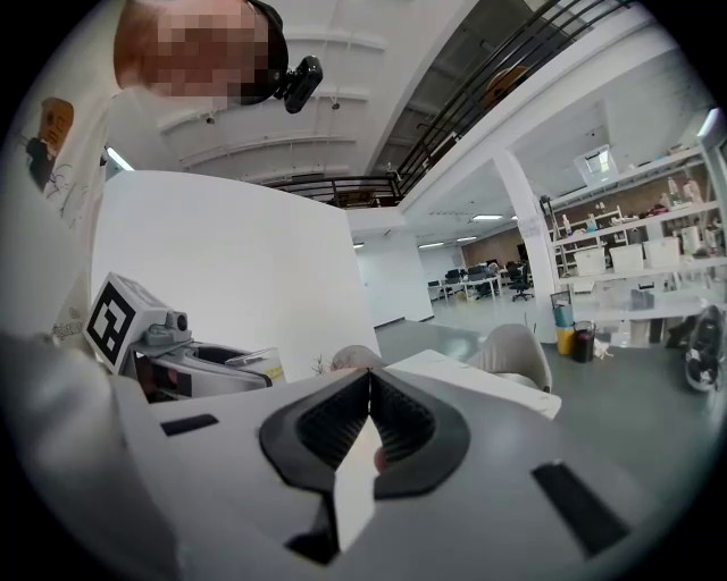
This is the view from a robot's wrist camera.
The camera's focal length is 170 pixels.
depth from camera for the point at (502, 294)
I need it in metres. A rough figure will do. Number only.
4.8
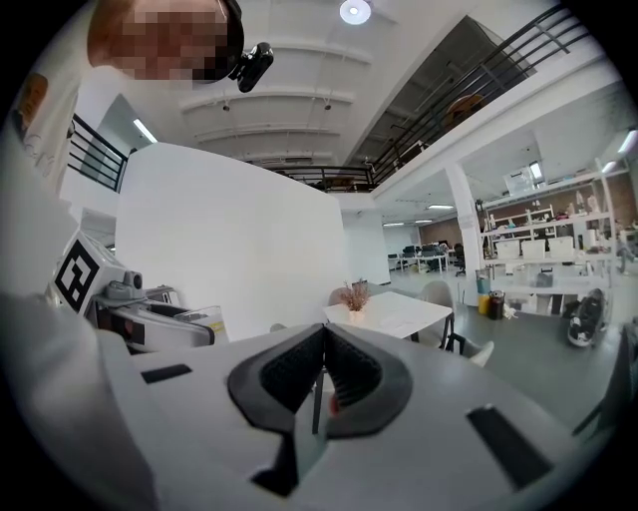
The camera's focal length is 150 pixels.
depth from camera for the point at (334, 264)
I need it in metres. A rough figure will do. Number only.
2.1
